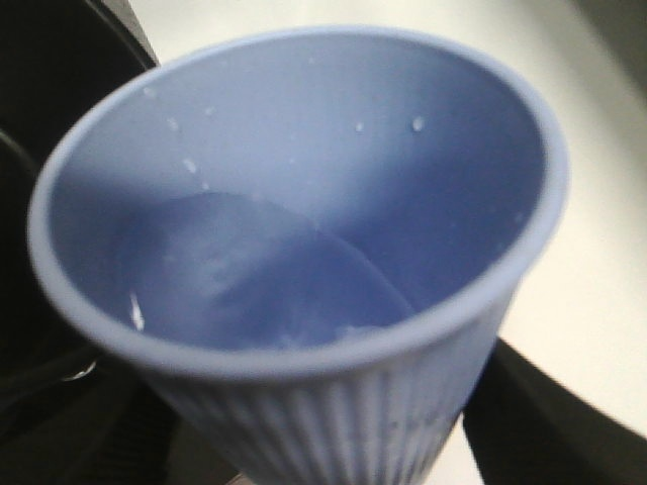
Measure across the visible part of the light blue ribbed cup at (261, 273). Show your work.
True span: about 7.5 cm
Endpoints: (186, 420), (386, 29)
Span in pixels = sqrt((386 - 186)^2 + (420 - 29)^2) = 439 px
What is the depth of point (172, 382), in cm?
6.4
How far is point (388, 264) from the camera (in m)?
0.128
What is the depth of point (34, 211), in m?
0.078
